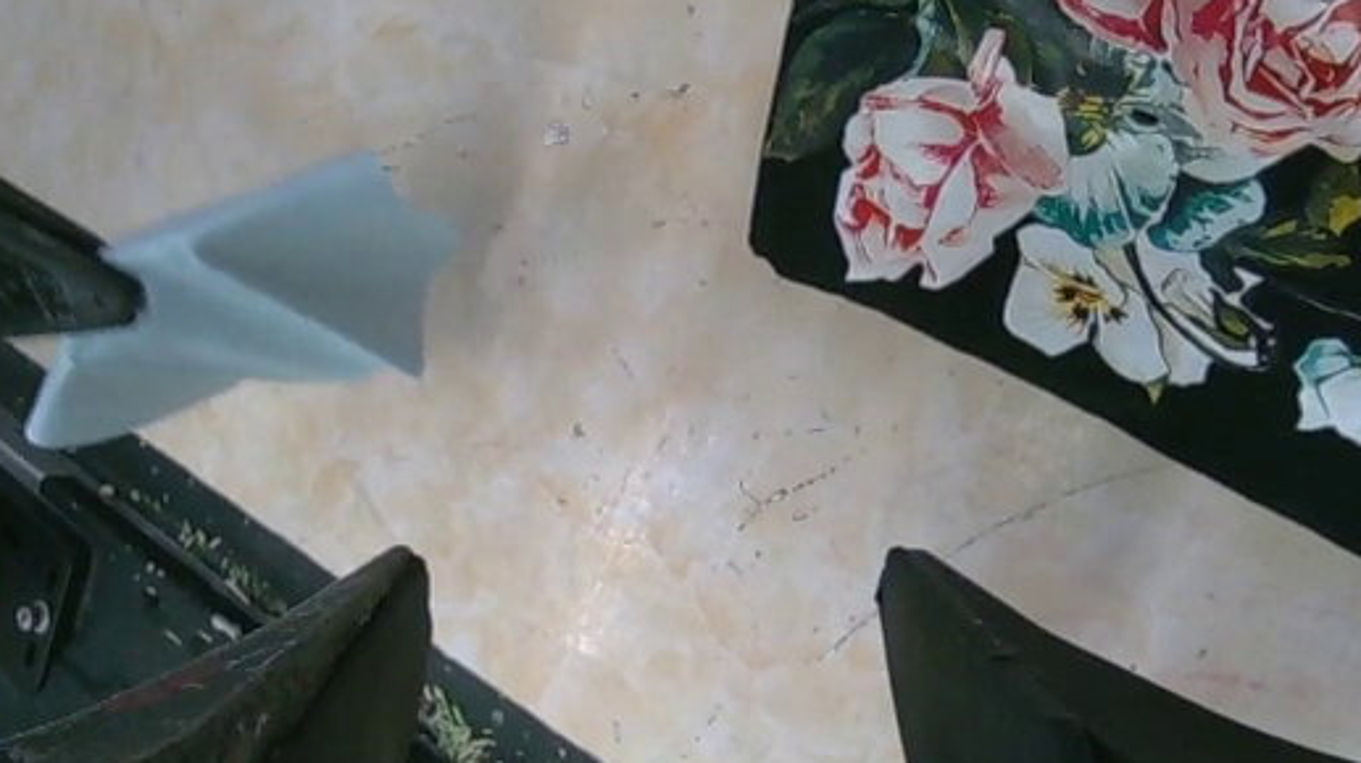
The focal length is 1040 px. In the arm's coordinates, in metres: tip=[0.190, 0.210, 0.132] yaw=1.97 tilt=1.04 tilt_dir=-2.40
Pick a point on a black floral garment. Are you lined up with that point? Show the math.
Black floral garment: at (1151, 109)
Spot straight below the gripper: (909, 540)
Offset right in the image ~ 0.060 m
Offset up in the image ~ 0.090 m
Image right, in the arm's axes = (cos(yaw), sin(yaw)) = (cos(1.97), sin(1.97)) = (-0.389, 0.921)
Image up, in the arm's axes = (-sin(yaw), cos(yaw)) = (-0.921, -0.389)
Move = offset right * image right + offset up * image up = 0.060 * (-0.389, 0.921) + 0.090 * (-0.921, -0.389) = (-0.106, 0.020) m
New position = tip + move = (0.190, 0.210) + (-0.106, 0.020) = (0.084, 0.230) m
Length of the move = sqrt((-0.106)**2 + 0.020**2) = 0.108 m
Lined up (within 0.02 m)? 0.108 >= 0.02, so no
